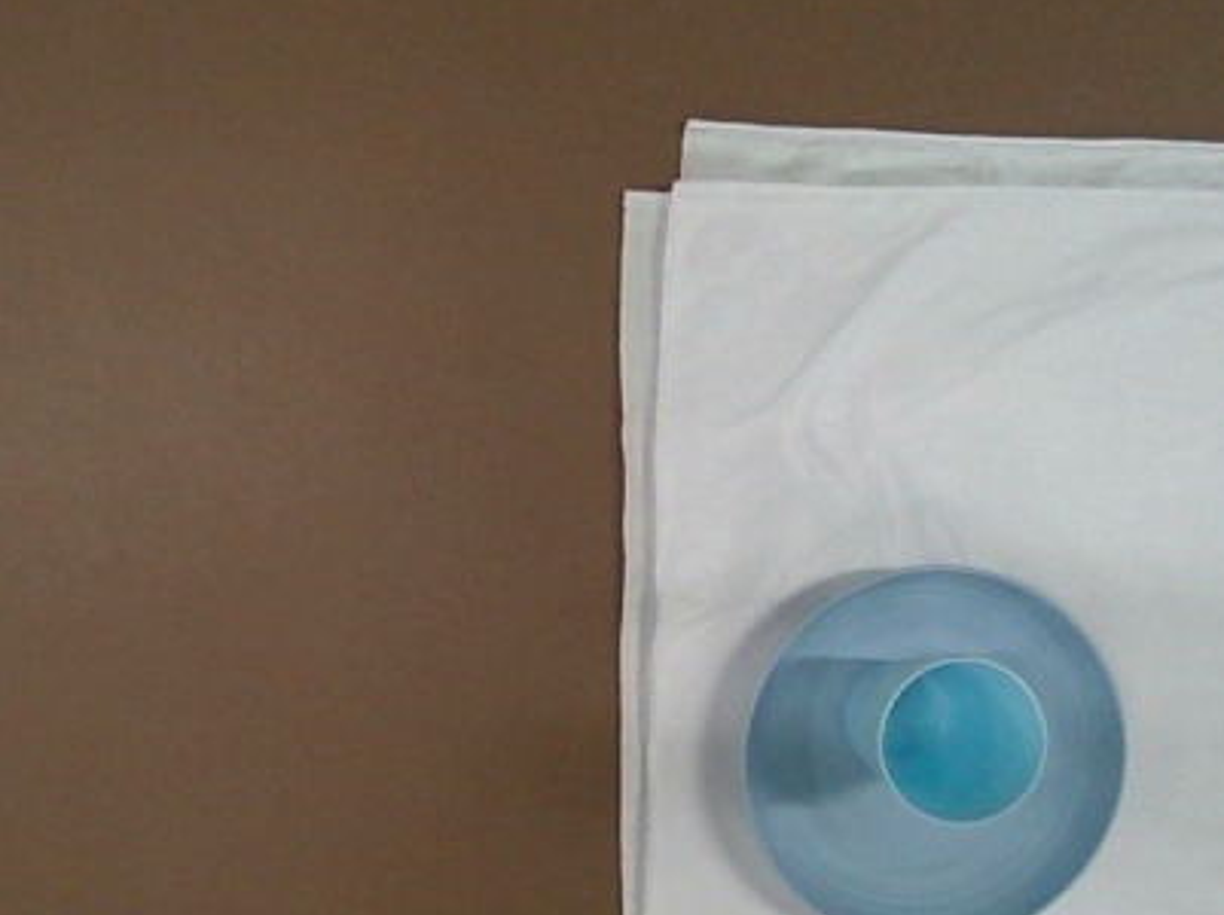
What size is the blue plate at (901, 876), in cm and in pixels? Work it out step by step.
Actual span ≈ 19.9 cm
Edge pixels: (798, 892), (1070, 621)
Apparent span = √((1070 - 798)² + (892 - 621)²) = 384 px
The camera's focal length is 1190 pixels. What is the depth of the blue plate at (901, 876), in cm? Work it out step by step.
Depth = focal length · actual span / apparent span = 1190 · 19.9 / 384 = 61.7 cm
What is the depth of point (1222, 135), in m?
0.60
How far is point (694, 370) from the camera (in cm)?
60.5
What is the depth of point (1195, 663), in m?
0.62
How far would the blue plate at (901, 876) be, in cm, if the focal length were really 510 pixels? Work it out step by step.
Depth = focal length · actual span / apparent span = 510 · 19.9 / 384 = 26.4 cm
